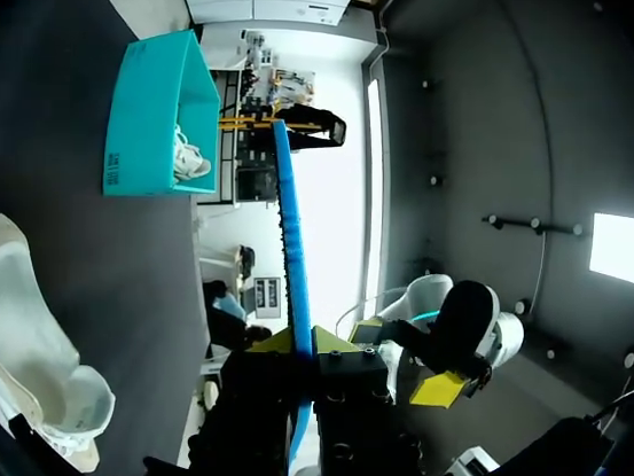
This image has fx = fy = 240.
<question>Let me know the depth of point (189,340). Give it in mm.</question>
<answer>711 mm.</answer>
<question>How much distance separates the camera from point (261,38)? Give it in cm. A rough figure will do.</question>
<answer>229 cm.</answer>
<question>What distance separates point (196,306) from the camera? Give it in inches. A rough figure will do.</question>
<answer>33 in.</answer>
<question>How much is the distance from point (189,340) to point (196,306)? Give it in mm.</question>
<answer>164 mm.</answer>
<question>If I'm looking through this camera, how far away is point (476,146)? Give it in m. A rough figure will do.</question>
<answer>2.18 m.</answer>
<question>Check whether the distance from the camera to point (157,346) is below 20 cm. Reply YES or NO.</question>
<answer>NO.</answer>
